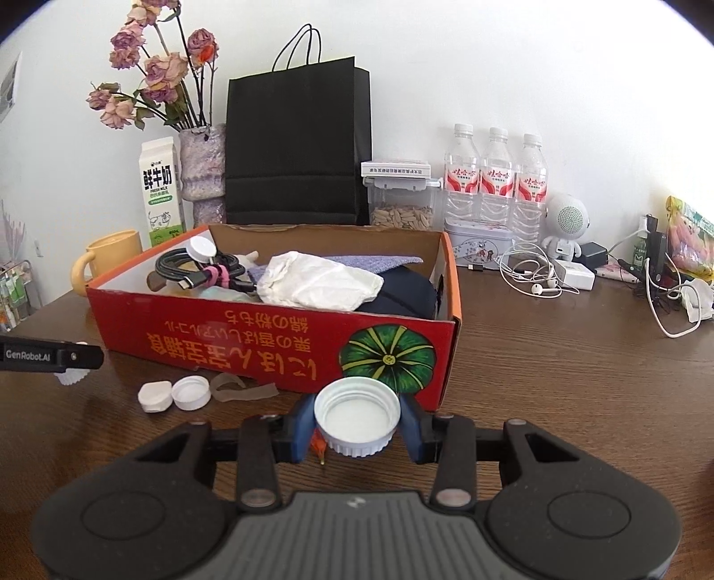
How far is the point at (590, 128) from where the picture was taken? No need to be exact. About 42 cm
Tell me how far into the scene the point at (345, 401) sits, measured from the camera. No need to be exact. About 13 cm
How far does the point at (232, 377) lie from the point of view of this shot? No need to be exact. About 24 cm
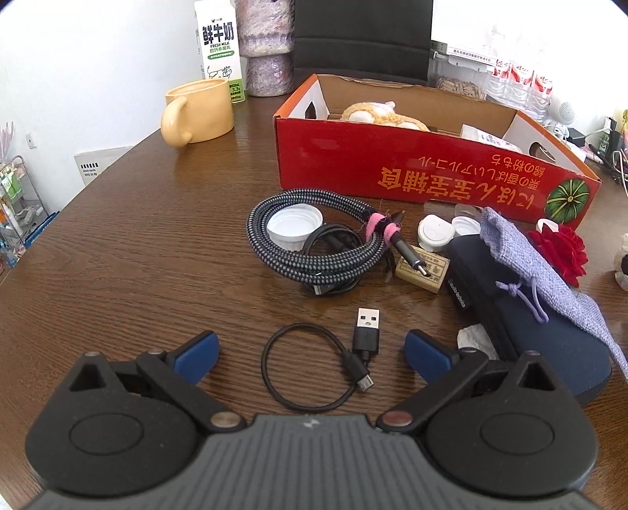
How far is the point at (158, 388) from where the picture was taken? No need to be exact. About 7 cm
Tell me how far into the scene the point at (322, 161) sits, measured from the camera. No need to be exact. About 23 cm
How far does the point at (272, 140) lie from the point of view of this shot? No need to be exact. About 35 cm
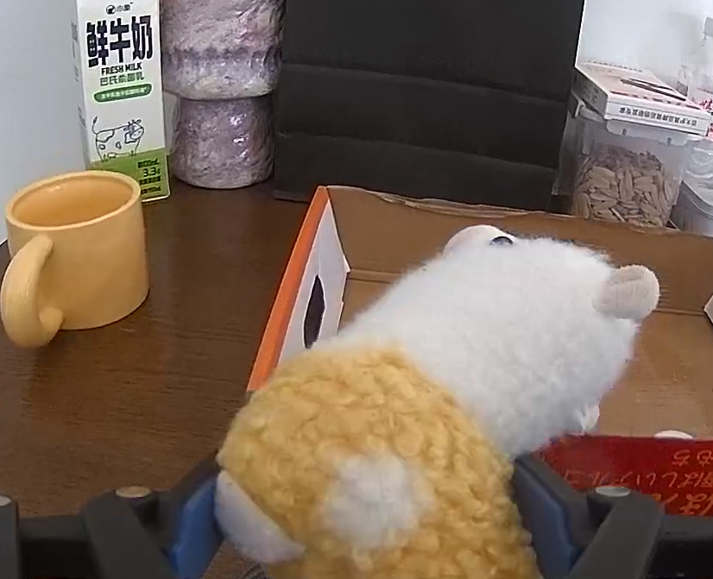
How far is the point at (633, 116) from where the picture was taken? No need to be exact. About 47 cm
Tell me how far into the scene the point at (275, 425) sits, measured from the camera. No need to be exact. About 12 cm
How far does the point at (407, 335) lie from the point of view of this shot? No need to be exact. About 14 cm
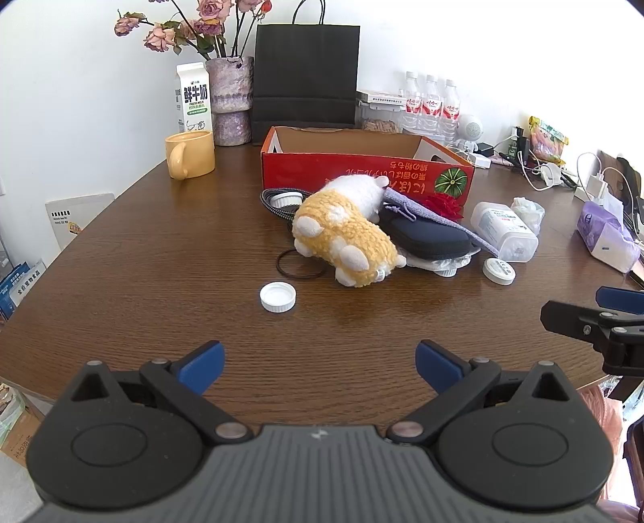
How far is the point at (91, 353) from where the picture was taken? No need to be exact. About 19 cm
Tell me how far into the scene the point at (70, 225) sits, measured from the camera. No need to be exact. About 91 cm
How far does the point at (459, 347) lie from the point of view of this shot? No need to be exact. About 22 cm
